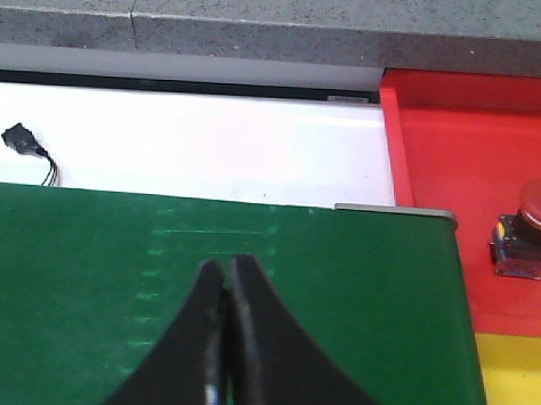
[request] In the picture, does the path from the yellow tray near (538,379) to the red tray near (469,136) go down or up?
[reply] up
[request] If the gripper wants to line up with the red tray near (469,136), which way should it move laterally?
[reply] right
[request] Relative to the gripper, is the yellow tray near (538,379) positioned on the left or the right in this image?
[reply] right
